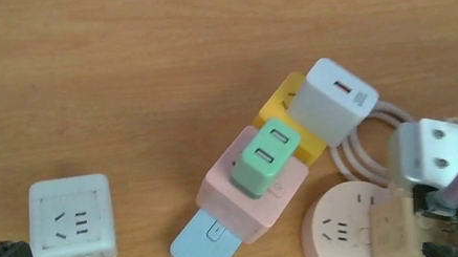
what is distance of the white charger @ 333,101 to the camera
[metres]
~0.284 m
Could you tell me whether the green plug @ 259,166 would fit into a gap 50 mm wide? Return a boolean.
true
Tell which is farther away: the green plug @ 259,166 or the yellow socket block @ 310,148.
the yellow socket block
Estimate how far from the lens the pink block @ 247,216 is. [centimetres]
~28.9 cm
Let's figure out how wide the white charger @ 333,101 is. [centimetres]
~4.8 cm
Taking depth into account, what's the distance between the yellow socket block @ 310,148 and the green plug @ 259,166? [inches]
~3.1 in
